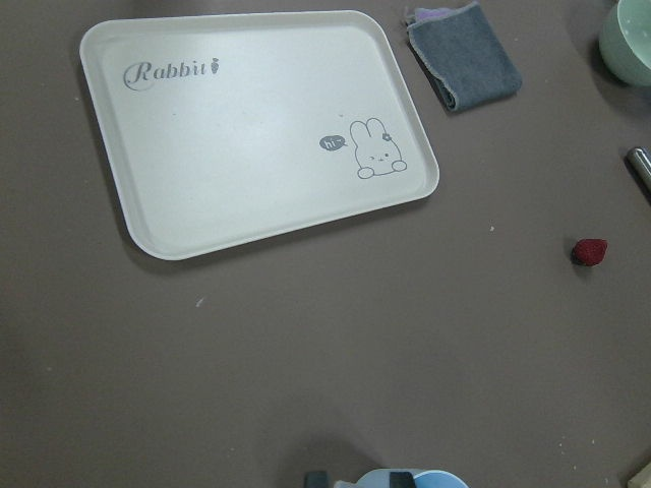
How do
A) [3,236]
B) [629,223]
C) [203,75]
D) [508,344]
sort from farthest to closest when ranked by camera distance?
[629,223]
[508,344]
[203,75]
[3,236]

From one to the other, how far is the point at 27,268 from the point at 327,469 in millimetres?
273

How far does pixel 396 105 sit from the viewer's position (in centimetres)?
51.0

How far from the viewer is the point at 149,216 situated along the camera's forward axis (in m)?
0.382

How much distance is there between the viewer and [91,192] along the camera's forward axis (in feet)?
1.222

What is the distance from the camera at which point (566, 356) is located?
50.0cm

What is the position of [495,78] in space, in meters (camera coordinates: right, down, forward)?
(0.203, -0.201, 0.565)

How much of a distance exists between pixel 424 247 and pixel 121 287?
0.919 ft

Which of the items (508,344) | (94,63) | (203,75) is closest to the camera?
(94,63)

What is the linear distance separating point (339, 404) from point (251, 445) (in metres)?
0.079

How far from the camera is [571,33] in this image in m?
0.668

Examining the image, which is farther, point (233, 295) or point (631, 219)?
point (631, 219)

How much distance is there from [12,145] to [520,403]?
0.499 meters

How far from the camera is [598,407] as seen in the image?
1.631 ft

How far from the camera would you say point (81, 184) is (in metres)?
0.372

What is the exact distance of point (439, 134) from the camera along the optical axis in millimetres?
523

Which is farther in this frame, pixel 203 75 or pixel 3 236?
pixel 203 75

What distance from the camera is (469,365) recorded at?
45.4cm

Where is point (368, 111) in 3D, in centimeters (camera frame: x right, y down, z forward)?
(4.5, -14.1, 49.4)

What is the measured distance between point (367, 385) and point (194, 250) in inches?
7.36

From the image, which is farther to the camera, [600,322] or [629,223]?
[629,223]

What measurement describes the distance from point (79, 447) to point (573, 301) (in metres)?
0.493

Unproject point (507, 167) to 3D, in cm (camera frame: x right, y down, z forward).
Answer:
(20.9, -9.2, 54.7)
